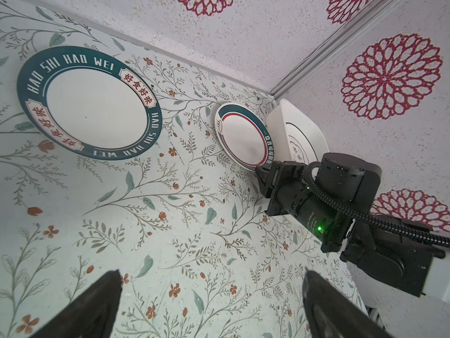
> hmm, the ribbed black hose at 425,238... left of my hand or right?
From what I can see, right.
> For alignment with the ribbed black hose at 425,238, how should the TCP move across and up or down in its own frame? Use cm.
It's 24.0 cm right and 7.4 cm down in the gripper's frame.
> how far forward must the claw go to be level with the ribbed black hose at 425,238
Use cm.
9.9 cm forward.
